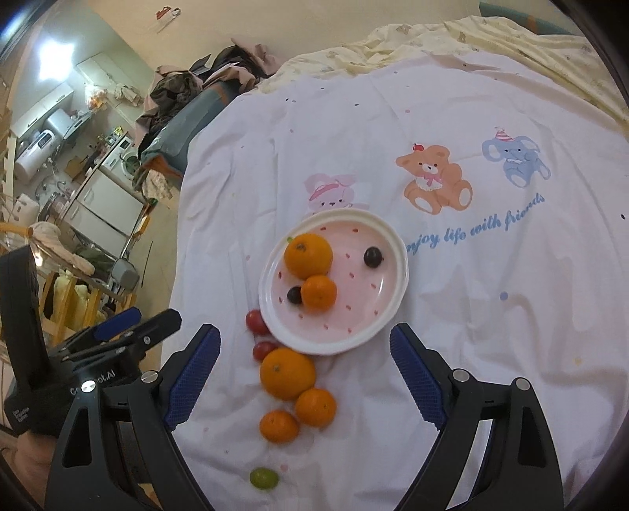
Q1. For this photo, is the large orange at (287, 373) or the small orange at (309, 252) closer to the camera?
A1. large orange

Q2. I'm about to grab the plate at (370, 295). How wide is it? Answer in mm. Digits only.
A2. 197

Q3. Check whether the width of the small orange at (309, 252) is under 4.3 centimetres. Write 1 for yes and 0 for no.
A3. 0

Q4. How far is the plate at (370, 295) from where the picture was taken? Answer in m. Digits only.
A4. 0.284

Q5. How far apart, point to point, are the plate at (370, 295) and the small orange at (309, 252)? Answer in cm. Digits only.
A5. 9.0

